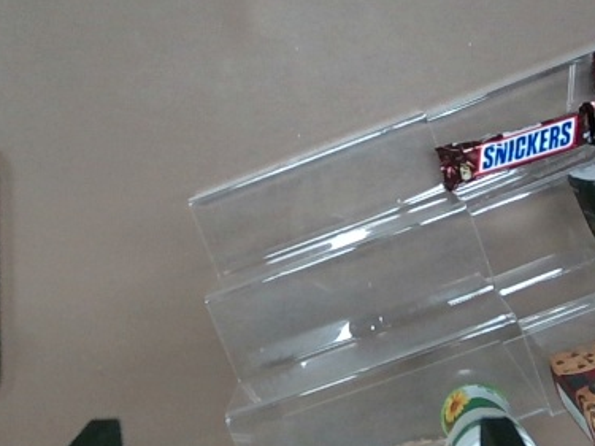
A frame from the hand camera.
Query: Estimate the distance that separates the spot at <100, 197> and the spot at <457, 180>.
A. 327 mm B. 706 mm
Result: A.
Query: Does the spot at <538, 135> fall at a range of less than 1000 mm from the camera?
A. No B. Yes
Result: B.
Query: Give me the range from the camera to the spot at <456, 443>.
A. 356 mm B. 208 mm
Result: A.
